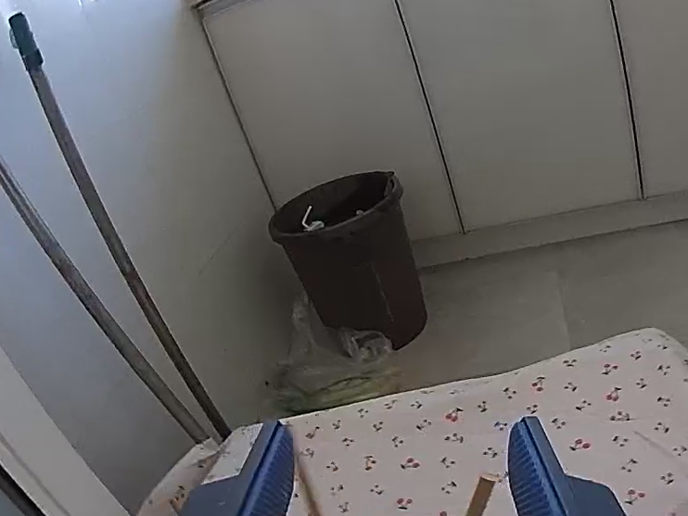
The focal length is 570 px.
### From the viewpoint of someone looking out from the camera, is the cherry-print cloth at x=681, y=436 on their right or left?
Right

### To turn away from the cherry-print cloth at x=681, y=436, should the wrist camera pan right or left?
Left

